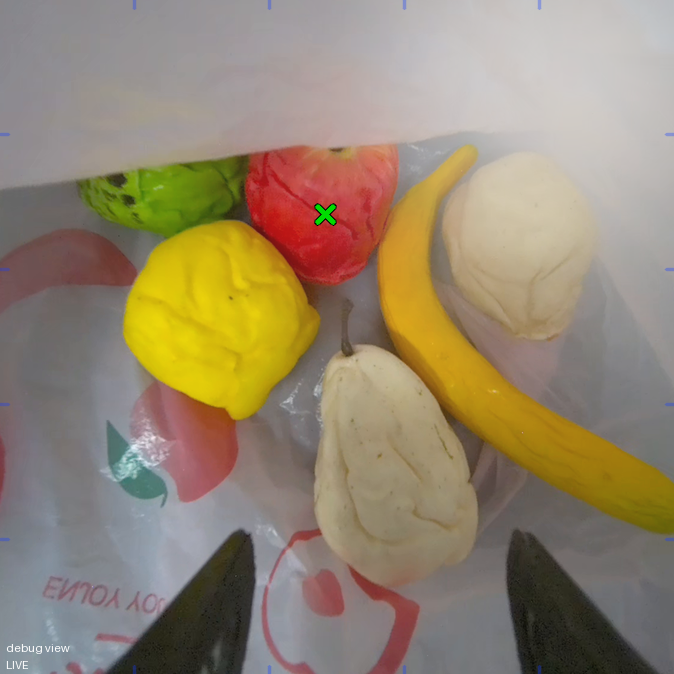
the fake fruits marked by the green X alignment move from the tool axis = 2.0 cm to the left, then 5.1 cm up
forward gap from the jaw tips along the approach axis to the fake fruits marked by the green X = 9.5 cm
